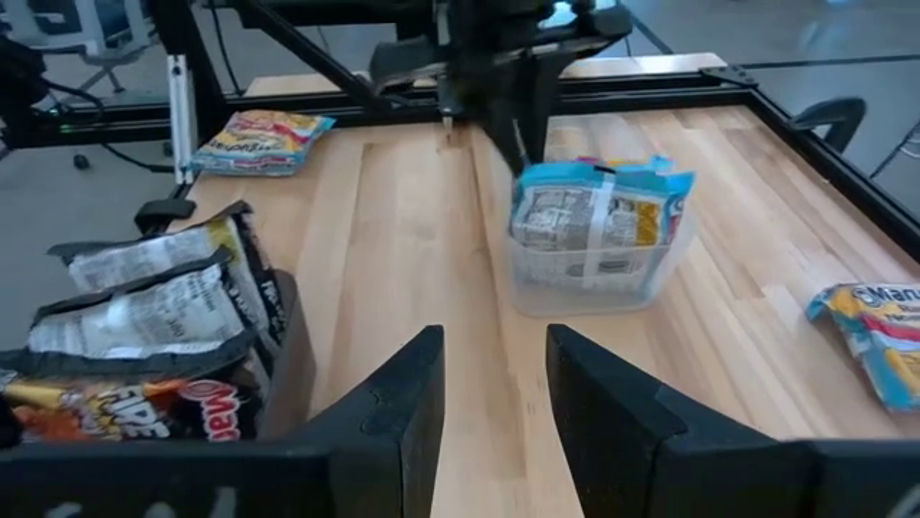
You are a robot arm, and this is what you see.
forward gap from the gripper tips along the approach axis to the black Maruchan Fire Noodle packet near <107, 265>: 0.169 meters
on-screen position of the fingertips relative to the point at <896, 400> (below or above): above
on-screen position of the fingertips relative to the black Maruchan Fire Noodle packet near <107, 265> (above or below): below
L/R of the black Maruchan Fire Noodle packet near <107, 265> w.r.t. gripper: left
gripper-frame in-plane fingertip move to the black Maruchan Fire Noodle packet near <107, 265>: left by 0.226 meters, then down by 0.045 meters
